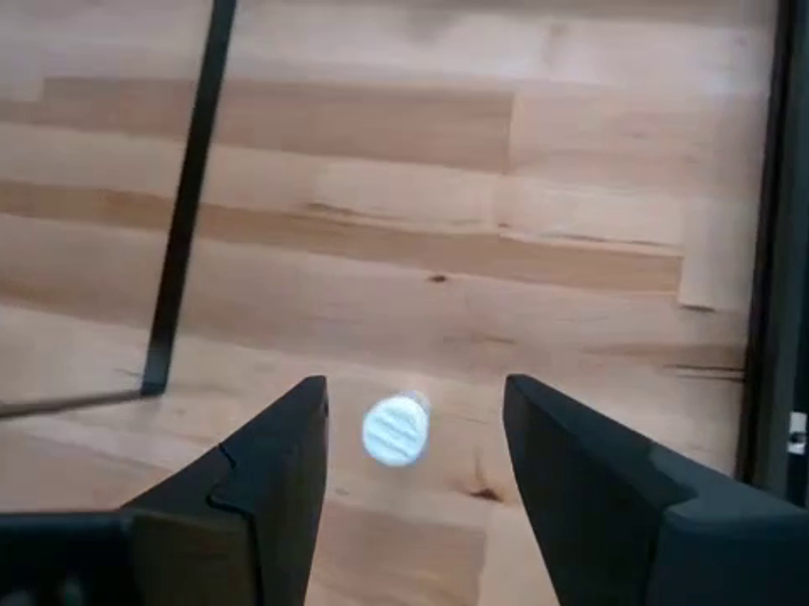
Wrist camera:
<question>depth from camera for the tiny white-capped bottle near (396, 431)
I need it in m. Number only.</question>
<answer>0.226</answer>
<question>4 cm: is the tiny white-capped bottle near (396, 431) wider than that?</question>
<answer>no</answer>
